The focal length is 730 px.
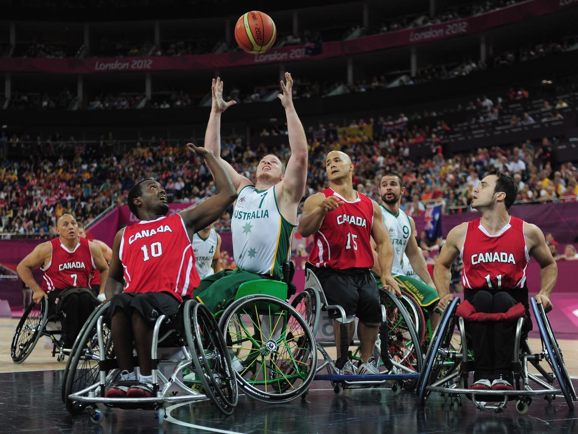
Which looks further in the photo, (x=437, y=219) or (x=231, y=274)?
(x=437, y=219)

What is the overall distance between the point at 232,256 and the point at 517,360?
1585 cm

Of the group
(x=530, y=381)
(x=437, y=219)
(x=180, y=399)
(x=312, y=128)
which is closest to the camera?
(x=180, y=399)

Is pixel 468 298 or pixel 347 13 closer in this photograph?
pixel 468 298

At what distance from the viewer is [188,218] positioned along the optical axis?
17.2ft

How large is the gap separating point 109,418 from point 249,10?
33296mm

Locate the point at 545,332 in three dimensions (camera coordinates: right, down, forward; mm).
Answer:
(1755, 793, 4986)

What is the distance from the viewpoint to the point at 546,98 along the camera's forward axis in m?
25.0

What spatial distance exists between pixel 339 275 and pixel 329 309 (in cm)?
34

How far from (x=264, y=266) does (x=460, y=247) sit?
1599 mm

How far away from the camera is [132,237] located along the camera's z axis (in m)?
5.14

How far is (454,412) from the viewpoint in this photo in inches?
205

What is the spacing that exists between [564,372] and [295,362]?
1953mm

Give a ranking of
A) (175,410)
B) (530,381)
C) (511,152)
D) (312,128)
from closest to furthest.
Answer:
(175,410) < (530,381) < (511,152) < (312,128)

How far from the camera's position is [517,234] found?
5.47m

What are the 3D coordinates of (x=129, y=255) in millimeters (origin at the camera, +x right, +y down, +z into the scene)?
(-1109, 272, 5096)

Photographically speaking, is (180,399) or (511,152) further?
(511,152)

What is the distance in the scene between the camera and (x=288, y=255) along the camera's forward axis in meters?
6.25

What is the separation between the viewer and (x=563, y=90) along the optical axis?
84.4 ft

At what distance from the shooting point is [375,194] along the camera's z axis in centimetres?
2191

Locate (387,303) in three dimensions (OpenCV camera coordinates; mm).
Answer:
(887, 781, 6565)

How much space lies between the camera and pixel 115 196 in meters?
29.7

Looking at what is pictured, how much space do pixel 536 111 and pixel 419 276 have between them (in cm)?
1788
